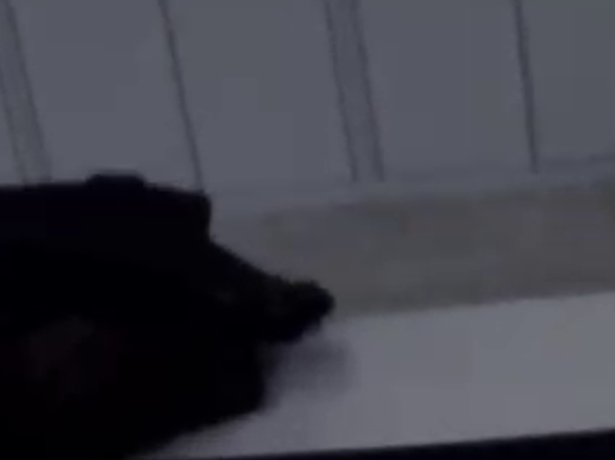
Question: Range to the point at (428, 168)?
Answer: 345.2cm

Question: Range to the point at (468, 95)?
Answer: 336.0cm

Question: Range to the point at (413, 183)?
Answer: 347.0cm

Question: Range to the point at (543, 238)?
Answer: 310.8cm

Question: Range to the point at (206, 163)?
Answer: 349.4cm

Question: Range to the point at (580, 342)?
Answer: 95.2cm

